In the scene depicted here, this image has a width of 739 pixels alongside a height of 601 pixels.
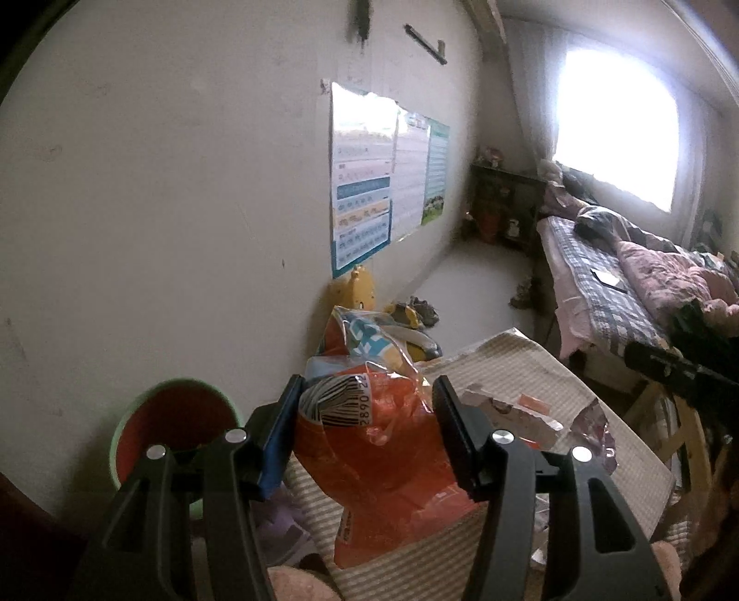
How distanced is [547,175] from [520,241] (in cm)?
67.7

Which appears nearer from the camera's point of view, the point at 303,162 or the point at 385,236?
the point at 303,162

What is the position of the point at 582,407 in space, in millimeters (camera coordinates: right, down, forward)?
(394, 175, 396)

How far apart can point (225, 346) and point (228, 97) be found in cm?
51.2

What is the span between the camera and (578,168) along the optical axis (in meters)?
1.897

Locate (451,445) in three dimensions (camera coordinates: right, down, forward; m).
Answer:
(0.027, 0.044, 0.085)

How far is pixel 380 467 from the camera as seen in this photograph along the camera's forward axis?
0.094m

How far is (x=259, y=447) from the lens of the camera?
71 mm

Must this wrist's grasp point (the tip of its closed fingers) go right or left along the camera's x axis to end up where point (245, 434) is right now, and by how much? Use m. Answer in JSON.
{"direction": "left", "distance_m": 0.037}

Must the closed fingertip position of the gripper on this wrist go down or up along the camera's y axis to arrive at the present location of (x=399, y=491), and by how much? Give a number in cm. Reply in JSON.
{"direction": "down", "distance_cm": 3.4}

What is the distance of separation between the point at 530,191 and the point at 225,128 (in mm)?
2599

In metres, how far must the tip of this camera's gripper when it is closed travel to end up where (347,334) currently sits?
0.027

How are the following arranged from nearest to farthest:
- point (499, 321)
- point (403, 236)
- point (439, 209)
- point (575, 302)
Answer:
point (575, 302) → point (403, 236) → point (499, 321) → point (439, 209)

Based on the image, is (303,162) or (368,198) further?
(368,198)

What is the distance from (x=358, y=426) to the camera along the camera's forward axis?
0.094m

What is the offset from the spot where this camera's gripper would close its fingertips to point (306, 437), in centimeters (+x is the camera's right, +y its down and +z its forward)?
(-2.2, 0.9, -4.0)

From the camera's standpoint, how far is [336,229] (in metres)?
0.802

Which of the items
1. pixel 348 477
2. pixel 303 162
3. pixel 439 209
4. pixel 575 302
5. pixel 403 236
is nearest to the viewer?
pixel 348 477

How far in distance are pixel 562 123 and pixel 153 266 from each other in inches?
121.30

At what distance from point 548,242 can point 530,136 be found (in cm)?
133.6

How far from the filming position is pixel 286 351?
769 millimetres

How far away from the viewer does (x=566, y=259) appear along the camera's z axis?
1.008 m

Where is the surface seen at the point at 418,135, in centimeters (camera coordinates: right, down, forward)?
(21.8, -78.6, 107.7)

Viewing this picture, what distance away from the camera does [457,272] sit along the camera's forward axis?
187.6cm

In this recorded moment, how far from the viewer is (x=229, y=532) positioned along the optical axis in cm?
4.0

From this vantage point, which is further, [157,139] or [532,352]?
[532,352]

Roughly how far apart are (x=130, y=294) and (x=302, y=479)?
38.7 centimetres
